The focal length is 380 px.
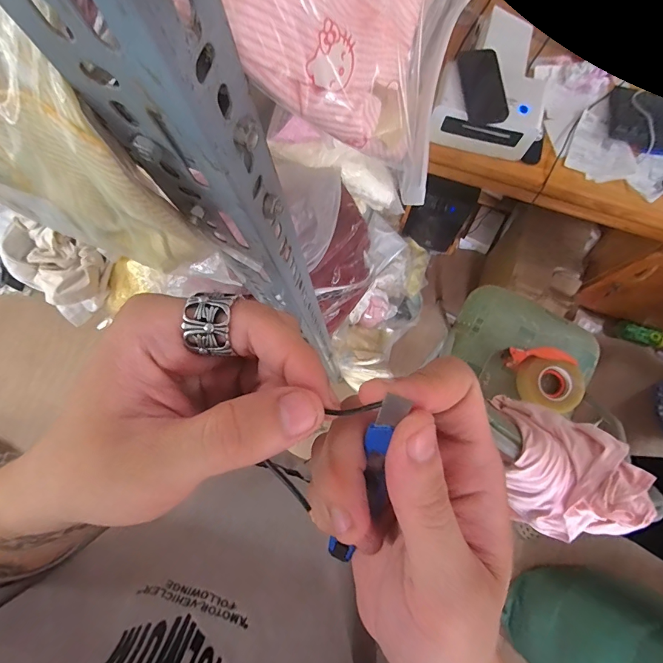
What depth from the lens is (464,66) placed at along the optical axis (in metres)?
0.80

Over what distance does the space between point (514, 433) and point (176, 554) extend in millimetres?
553

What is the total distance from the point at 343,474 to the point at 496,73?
93.5 centimetres

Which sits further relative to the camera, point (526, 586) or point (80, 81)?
point (526, 586)

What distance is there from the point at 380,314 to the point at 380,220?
1.079ft

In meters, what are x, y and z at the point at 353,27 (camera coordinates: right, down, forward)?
(0.010, -0.136, 0.170)

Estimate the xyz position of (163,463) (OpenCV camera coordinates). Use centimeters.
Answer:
(-5.2, 4.1, 11.7)

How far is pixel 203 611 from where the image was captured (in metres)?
0.26

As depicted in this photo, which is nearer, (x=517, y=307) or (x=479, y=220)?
(x=517, y=307)

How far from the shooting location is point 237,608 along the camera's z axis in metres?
0.26

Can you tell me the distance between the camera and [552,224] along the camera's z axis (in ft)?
3.89

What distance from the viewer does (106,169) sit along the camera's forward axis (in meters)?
0.17

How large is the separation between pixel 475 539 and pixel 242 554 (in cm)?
23.4

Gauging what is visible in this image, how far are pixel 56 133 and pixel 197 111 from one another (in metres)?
0.07

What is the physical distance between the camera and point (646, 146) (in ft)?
2.81

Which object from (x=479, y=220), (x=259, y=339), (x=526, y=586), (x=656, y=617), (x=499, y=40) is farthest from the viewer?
(x=479, y=220)

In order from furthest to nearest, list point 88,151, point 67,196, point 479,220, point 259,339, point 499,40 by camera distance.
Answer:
1. point 479,220
2. point 499,40
3. point 67,196
4. point 88,151
5. point 259,339

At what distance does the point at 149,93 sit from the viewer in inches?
5.49

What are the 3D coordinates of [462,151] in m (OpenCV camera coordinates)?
(0.311, -0.426, 0.905)

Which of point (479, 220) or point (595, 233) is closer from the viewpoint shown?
point (595, 233)

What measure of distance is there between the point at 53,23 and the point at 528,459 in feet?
2.26

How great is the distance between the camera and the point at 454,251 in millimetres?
1545

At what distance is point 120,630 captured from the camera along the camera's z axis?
0.751 feet
